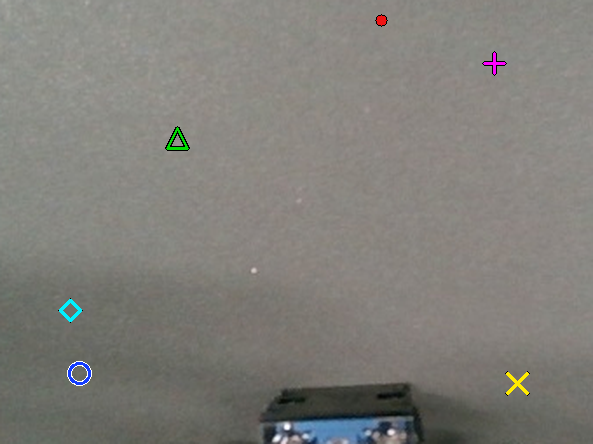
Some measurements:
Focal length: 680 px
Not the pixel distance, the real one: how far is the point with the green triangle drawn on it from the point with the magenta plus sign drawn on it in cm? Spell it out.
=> eight centimetres
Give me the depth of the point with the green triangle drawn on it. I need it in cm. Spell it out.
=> seventeen centimetres
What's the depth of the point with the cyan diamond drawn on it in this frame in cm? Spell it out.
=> eighteen centimetres
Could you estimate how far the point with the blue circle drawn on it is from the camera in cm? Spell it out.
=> eighteen centimetres
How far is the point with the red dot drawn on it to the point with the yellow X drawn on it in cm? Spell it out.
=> ten centimetres
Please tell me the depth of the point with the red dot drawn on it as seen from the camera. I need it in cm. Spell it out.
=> sixteen centimetres
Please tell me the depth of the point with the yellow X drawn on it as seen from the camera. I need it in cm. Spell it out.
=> sixteen centimetres
